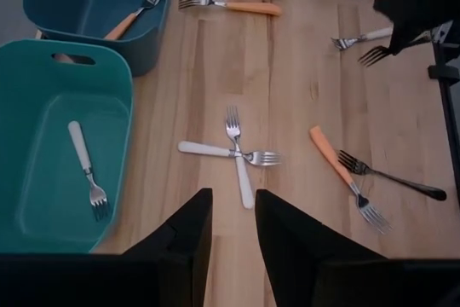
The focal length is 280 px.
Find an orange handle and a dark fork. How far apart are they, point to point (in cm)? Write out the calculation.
Orange handle: at (317, 136), depth ≈ 46.9 cm
Dark fork: at (354, 165), depth ≈ 46.6 cm
Offset across the image ≈ 8.1 cm
Depth offset = 46.9 − 46.6 = 0.3 cm
Total distance = √(offset across the image² + depth offset²) = √(8.1² + 0.3²) = 8.1 cm
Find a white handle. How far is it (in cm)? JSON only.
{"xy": [74, 129], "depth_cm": 44.2}
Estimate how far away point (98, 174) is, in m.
0.433
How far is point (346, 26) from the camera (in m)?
0.550
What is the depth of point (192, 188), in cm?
44.2
